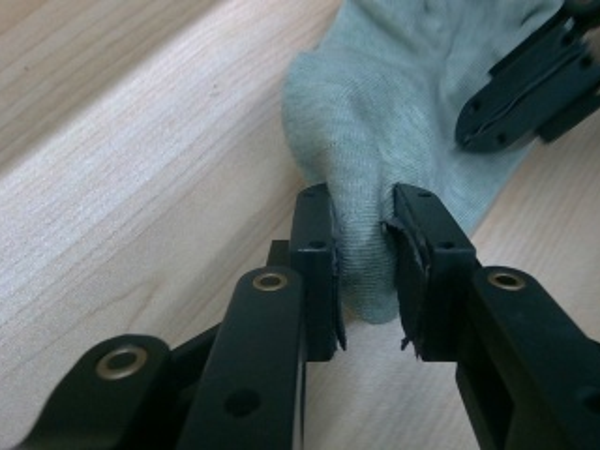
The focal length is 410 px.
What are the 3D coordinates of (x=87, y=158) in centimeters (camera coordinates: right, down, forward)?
(-5.8, -1.8, 11.6)

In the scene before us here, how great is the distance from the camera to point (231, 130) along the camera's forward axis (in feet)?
0.411

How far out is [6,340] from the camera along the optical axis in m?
0.102

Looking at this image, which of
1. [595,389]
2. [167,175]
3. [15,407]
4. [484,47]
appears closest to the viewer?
[595,389]

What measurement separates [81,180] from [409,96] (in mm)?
93

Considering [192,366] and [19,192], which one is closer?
[192,366]

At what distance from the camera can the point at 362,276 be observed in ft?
0.304

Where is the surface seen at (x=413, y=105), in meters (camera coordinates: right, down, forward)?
(0.032, -0.033, 0.111)

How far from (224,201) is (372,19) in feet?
0.250

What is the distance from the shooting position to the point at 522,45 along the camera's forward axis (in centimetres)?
10.8

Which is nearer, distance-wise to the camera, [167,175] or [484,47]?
[167,175]

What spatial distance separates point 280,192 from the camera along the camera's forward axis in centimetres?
12.2

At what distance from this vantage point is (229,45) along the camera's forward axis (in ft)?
0.437

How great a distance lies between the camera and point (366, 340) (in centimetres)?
11.4

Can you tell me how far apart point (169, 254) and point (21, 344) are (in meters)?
0.039

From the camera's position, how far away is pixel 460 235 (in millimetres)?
76

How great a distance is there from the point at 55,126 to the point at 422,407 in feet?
0.422

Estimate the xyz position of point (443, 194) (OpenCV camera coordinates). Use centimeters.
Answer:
(4.1, -0.9, 11.2)

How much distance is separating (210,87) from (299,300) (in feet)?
0.280

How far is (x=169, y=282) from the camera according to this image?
111mm

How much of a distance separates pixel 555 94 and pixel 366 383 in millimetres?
94

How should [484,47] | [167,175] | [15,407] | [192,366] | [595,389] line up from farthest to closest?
[484,47] → [167,175] → [15,407] → [192,366] → [595,389]

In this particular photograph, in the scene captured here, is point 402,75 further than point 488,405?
Yes
